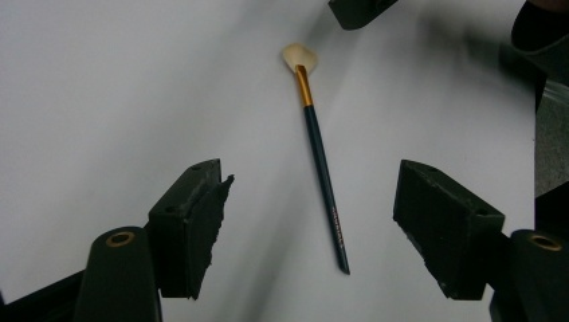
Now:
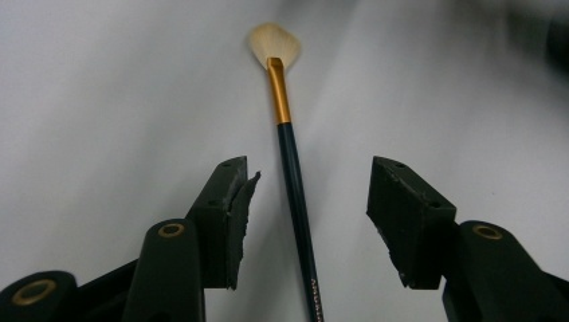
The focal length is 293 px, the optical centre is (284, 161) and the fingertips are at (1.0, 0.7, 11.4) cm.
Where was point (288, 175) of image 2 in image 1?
[316, 157]
